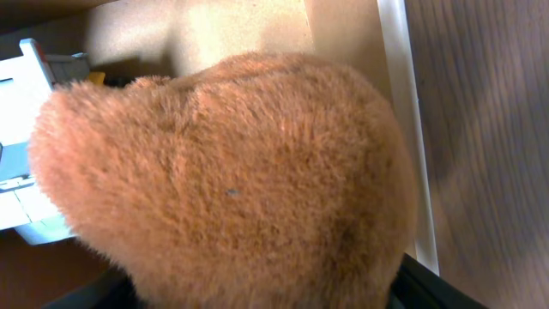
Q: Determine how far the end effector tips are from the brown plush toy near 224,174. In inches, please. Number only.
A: 1.8
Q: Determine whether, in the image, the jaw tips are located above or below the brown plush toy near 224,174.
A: below
